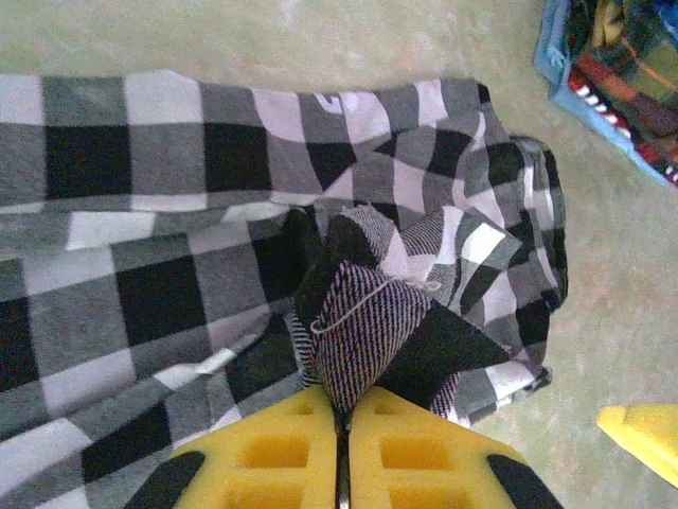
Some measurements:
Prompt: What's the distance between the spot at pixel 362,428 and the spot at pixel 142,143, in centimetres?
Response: 19.9

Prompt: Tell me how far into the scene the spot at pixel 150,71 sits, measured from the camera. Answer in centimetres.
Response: 23.5

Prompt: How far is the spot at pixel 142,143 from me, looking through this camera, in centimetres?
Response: 21.5

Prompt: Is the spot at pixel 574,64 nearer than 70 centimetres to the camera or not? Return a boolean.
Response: true

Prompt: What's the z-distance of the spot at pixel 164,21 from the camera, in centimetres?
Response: 24.0

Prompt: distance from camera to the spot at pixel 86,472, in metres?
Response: 0.193

